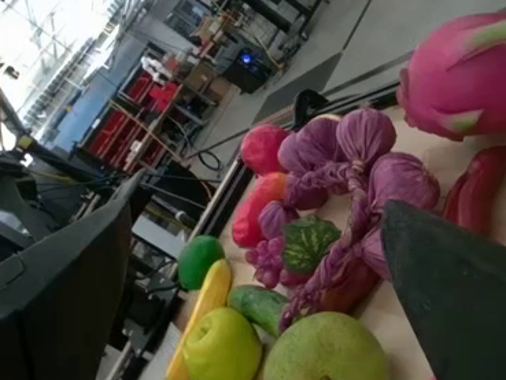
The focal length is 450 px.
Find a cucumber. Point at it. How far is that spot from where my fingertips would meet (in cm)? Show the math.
Where the fingertips would meet: at (258, 216), depth ≈ 10.9 cm
Cucumber: at (253, 299), depth ≈ 44.2 cm
Forward = object depth - fingertip depth = 44.2 - 10.9 = 33.3 cm
Right of the fingertips ≈ 2.7 cm
Down from the fingertips ≈ 13.9 cm
Distance = √(forward² + right² + down²) = √(33.3² + 2.7² + 13.9²) = 36.2 cm
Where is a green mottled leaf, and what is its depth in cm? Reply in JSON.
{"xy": [313, 232], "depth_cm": 39.1}
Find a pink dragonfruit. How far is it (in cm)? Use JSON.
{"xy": [495, 59], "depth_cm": 26.4}
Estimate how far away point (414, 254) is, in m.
0.090
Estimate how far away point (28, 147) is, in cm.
141.5
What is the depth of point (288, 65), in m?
3.760
